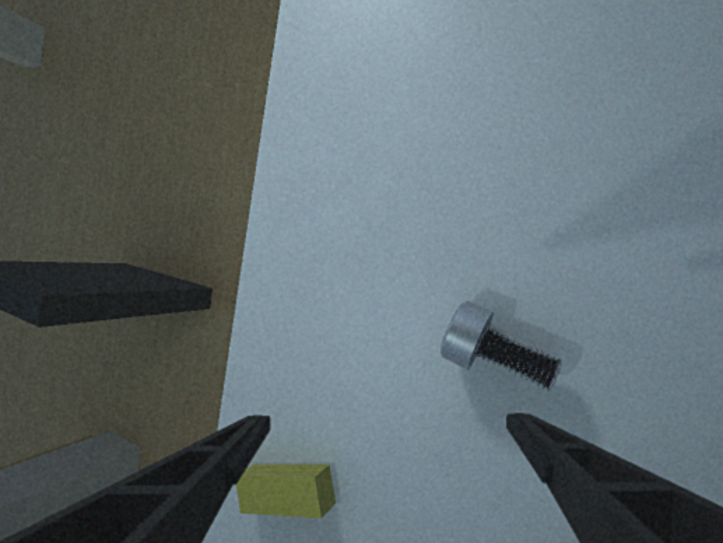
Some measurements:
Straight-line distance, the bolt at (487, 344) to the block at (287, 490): 0.190 m.
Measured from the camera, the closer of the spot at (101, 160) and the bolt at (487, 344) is the bolt at (487, 344).
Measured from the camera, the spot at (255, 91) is 1.503 m away.
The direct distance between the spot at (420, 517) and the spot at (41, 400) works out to 2.623 m.
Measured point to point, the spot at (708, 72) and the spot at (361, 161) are 0.204 m apart.
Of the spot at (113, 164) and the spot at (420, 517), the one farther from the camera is the spot at (113, 164).
